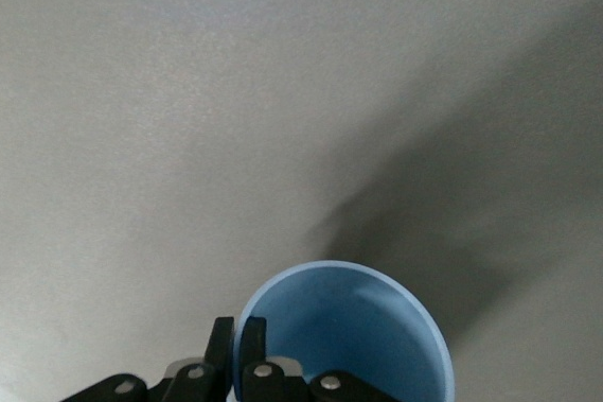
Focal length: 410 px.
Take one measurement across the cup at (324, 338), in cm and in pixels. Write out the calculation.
True size ≈ 7.8 cm
Edge pixels: (235, 332), (447, 347)
Apparent size = √((447 - 235)² + (347 - 332)²) = 213 px
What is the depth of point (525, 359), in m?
0.20
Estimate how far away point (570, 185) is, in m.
0.15
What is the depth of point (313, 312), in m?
0.20
